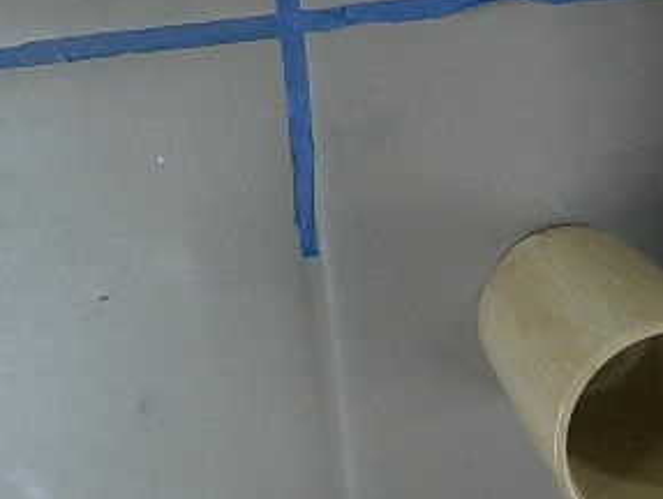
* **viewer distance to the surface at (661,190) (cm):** 46.6
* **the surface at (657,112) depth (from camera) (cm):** 45.7
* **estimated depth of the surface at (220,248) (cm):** 46.4
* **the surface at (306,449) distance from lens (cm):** 48.9
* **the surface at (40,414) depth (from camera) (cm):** 48.0
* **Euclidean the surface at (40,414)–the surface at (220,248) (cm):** 11.1
